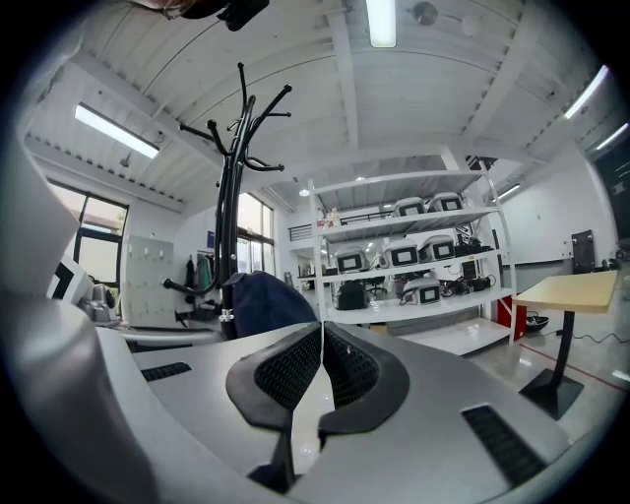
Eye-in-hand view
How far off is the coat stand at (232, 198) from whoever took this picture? I'd say 0.29m.
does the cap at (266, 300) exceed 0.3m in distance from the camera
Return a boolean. false
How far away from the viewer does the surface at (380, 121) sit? Its depth is about 1.50m.
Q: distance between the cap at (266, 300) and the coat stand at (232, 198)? I'd say 0.25m.
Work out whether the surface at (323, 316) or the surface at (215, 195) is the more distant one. The surface at (215, 195) is more distant.
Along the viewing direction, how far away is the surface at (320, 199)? 1.52m.
